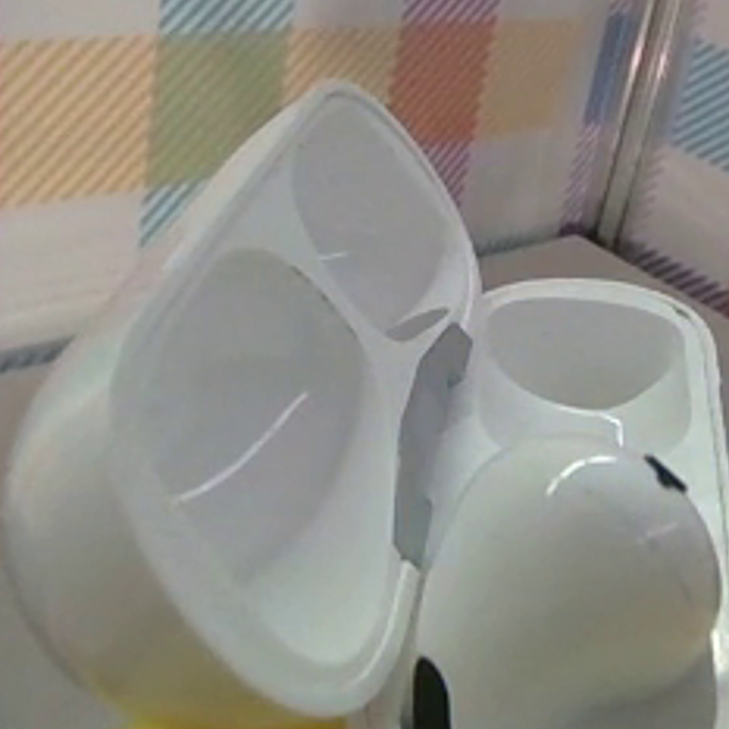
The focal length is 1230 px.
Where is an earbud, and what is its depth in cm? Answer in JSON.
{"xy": [570, 599], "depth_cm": 5.8}
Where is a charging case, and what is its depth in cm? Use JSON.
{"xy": [242, 461], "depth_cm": 6.1}
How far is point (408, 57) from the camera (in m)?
0.792
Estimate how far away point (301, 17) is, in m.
0.712
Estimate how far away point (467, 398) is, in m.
0.086
